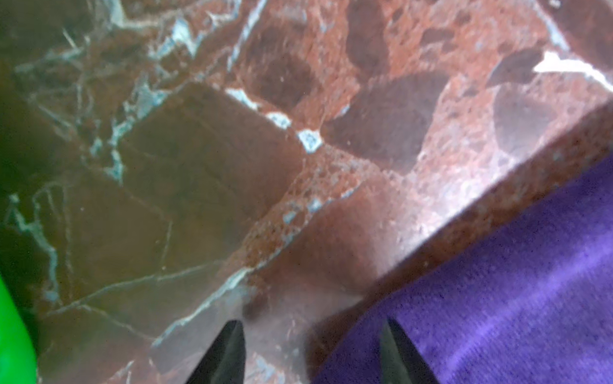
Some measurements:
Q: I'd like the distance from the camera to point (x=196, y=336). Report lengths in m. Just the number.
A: 0.111
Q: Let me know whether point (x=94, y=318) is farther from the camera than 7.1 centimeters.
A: yes
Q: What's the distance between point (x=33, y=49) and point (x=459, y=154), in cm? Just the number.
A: 11.4
